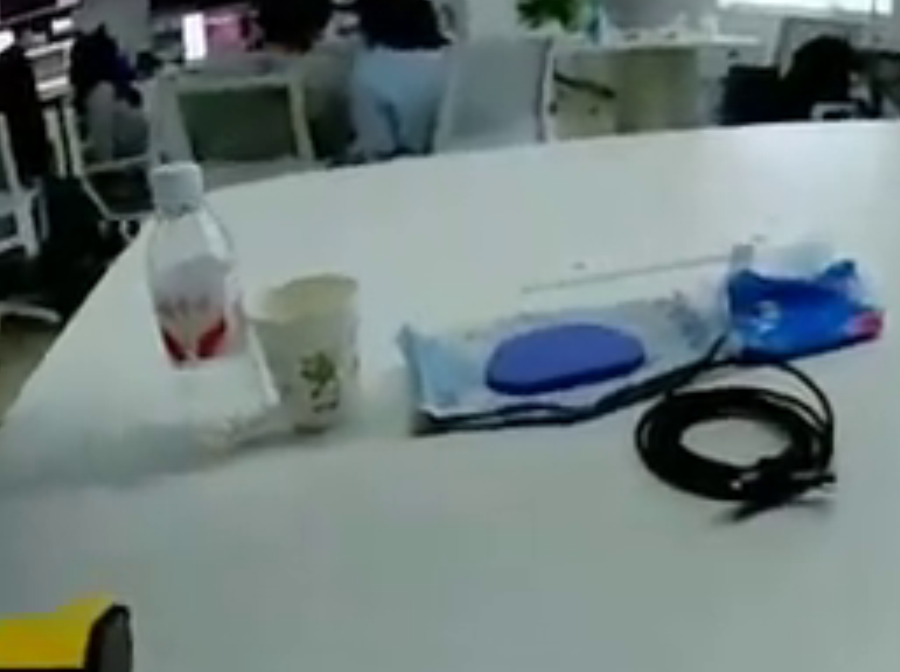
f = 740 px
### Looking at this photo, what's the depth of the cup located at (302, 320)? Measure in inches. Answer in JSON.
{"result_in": 16.7}

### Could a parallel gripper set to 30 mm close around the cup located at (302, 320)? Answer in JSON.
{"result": false}

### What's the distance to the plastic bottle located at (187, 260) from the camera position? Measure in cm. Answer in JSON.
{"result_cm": 40.0}

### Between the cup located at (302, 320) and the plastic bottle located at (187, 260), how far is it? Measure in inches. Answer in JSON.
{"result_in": 3.1}

